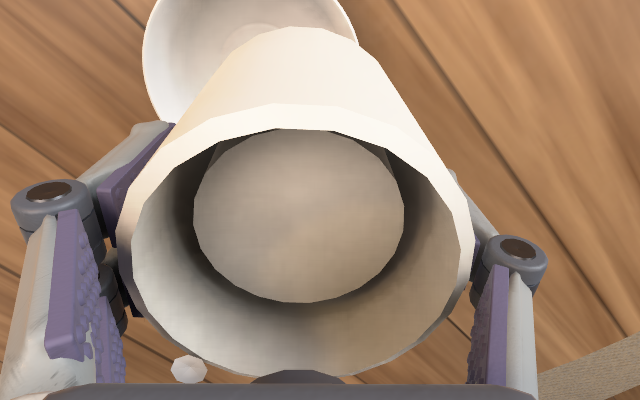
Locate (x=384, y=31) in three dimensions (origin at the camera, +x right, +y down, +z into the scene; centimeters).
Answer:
(4.6, -12.1, 26.8)

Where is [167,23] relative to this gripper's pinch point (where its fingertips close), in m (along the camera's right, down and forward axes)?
(-0.086, -0.107, 0.095)

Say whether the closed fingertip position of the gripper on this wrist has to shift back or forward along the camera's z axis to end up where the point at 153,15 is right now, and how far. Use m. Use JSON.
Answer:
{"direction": "forward", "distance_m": 0.081}

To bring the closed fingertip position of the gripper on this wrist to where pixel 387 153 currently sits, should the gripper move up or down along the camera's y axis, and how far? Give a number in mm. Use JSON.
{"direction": "up", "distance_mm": 20}

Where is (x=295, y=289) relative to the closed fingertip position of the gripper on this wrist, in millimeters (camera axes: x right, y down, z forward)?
(-1, 29, -13)

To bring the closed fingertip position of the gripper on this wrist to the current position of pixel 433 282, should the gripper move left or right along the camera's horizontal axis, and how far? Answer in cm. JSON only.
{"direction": "right", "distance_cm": 3.8}

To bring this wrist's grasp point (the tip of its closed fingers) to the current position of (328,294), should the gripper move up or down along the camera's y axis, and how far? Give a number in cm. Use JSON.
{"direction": "down", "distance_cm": 3.1}

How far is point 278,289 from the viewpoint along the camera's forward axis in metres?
0.119

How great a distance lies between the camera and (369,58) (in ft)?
0.456

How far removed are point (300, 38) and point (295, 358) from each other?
0.103m

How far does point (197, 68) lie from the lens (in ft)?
0.866

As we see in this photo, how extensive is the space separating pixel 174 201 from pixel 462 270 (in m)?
0.082

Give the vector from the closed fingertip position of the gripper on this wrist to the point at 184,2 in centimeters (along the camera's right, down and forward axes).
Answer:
(-7.5, -11.9, 9.4)

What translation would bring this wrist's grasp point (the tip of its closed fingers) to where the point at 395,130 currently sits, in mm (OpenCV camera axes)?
(21, -13, -61)

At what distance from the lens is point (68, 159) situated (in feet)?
1.017

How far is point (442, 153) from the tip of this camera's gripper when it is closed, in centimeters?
22.0

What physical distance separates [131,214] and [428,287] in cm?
7.8

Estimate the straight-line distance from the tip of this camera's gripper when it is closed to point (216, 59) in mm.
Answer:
180

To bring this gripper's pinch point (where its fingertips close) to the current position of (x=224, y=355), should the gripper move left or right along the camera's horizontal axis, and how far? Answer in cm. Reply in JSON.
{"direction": "left", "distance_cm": 2.0}

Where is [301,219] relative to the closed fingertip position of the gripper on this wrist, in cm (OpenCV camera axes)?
(0.2, 0.6, -2.7)
